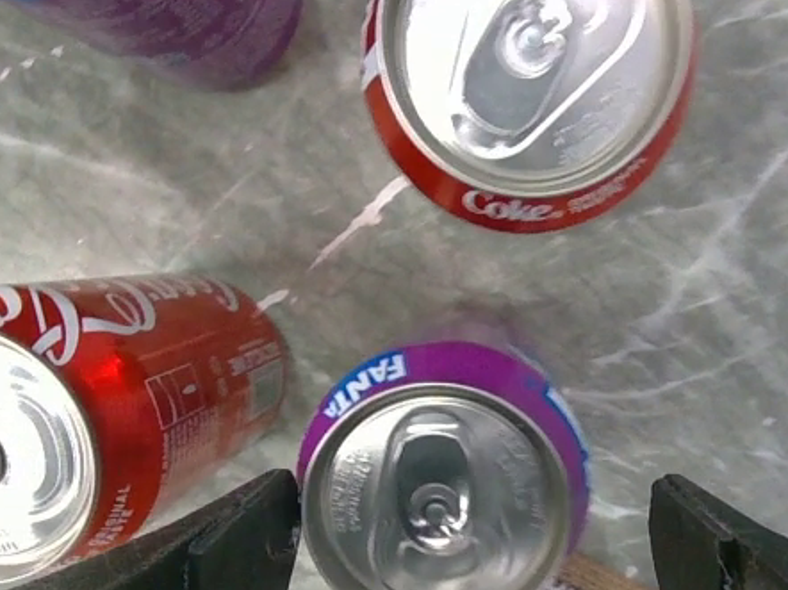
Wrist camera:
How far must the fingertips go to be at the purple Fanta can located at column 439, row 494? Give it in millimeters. ~14 millimeters.
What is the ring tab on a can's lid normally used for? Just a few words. Opening the can
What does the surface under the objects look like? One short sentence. It's a grey-green, marble-look surface with pale veins.
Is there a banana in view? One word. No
